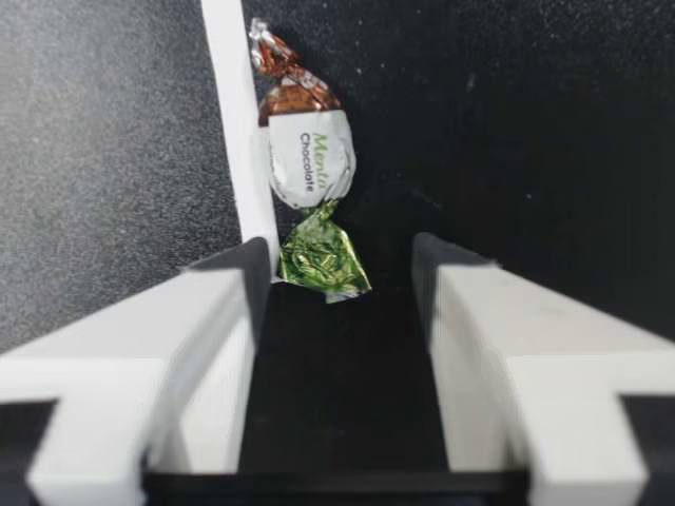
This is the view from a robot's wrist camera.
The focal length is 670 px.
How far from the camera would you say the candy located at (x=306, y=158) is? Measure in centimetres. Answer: 14.7
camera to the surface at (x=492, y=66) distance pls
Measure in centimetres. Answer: 15.0
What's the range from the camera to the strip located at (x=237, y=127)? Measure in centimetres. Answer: 15.6
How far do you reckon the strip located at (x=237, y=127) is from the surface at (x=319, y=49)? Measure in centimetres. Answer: 2.6
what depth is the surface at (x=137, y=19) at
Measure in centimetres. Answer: 15.2
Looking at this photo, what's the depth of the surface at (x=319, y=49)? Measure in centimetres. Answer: 15.1
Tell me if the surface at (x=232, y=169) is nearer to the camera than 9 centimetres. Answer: no
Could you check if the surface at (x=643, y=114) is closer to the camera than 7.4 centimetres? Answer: no
